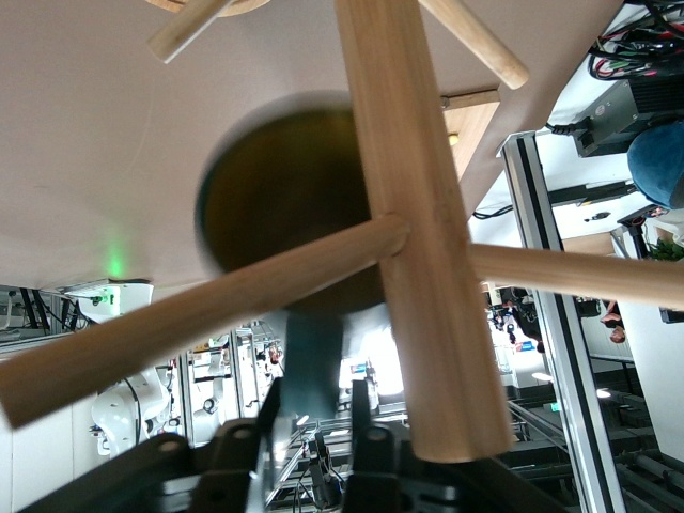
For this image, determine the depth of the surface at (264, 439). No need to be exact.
12cm
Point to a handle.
(310, 354)
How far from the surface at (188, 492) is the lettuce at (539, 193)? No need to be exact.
lettuce not visible
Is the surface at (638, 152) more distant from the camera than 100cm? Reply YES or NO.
NO
